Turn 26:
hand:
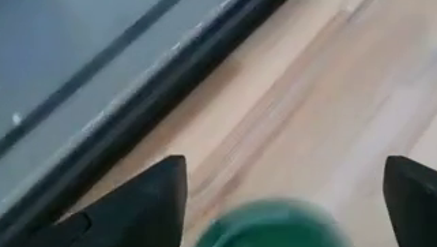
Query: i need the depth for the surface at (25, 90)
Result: around 158.9 centimetres
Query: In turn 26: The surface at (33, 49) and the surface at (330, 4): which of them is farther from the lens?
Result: the surface at (33, 49)
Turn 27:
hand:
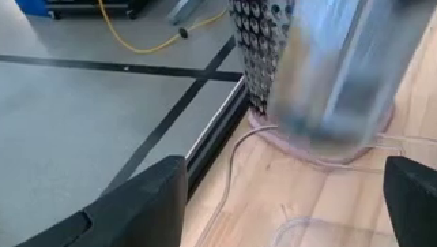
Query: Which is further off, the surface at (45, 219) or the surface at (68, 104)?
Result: the surface at (68, 104)
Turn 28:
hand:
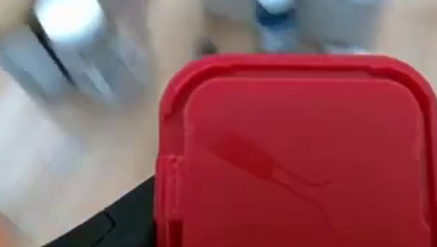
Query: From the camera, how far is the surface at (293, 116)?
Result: around 6.9 centimetres
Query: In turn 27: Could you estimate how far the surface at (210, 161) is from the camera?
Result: around 48.8 centimetres
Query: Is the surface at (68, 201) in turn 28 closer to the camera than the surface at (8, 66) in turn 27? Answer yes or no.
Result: yes
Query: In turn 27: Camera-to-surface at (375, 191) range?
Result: around 39.3 centimetres
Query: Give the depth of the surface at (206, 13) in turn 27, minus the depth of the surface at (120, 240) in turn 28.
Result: 266.7 centimetres
